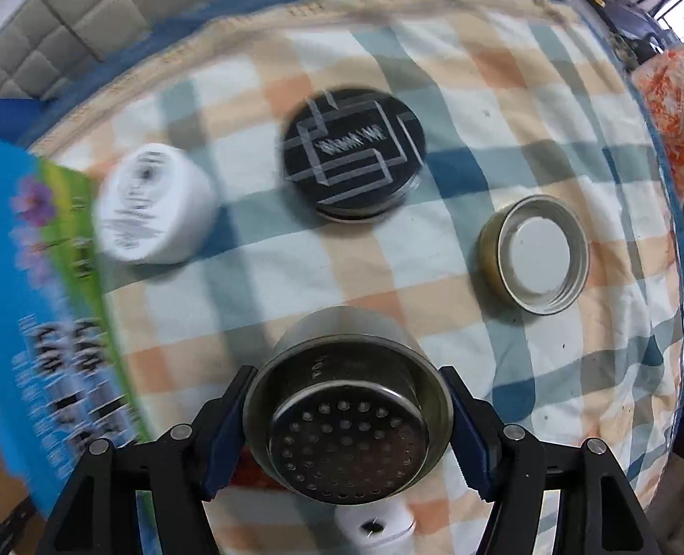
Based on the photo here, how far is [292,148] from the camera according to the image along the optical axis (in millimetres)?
155

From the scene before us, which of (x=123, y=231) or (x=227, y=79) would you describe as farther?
(x=227, y=79)

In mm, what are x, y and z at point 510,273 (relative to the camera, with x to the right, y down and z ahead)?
(94, -3, 154)

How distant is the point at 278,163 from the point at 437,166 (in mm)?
96

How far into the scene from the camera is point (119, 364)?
0.526 feet

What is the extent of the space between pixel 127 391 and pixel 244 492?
0.361 ft

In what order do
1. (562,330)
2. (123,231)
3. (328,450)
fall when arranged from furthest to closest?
(562,330) > (123,231) > (328,450)

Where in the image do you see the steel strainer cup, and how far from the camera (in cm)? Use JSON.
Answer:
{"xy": [345, 415], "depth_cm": 7.7}

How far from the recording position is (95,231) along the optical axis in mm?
166

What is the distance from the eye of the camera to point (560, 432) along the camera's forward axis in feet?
0.536

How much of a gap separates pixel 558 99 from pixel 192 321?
0.304 metres

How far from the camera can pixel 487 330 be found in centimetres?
17.1

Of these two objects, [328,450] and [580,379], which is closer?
[328,450]

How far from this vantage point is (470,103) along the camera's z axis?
0.556 feet

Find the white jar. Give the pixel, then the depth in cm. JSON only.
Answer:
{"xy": [155, 207], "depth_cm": 14.6}

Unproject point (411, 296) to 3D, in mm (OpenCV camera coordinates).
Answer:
(40, 11, 173)

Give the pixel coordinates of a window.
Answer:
(682, 23)

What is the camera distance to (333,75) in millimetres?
173

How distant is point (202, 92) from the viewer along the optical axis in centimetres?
17.7

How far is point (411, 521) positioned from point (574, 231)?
22.4cm
